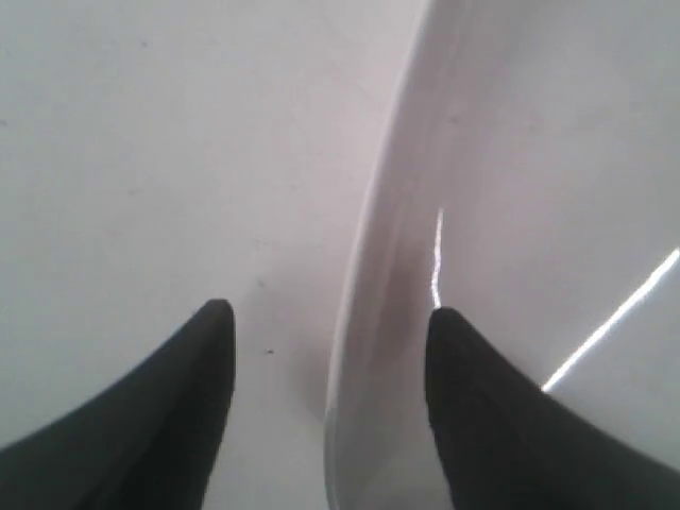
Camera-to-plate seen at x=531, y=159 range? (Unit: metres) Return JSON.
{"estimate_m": 0.144}
